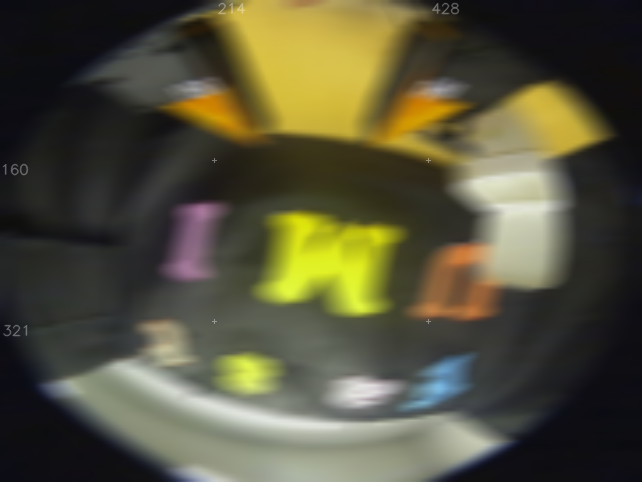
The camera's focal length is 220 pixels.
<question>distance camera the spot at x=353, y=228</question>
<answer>65.8 cm.</answer>
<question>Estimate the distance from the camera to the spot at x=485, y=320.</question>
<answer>62.9 cm.</answer>
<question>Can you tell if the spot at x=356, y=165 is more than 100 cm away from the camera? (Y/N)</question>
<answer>N.</answer>
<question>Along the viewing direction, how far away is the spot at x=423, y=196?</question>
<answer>64.8 cm.</answer>
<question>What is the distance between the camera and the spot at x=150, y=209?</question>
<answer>68.4 cm.</answer>
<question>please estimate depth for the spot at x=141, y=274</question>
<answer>67.8 cm.</answer>
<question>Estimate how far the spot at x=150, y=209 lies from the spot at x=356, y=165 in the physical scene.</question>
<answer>85.4 cm.</answer>
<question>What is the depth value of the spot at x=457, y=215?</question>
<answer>63.7 cm.</answer>
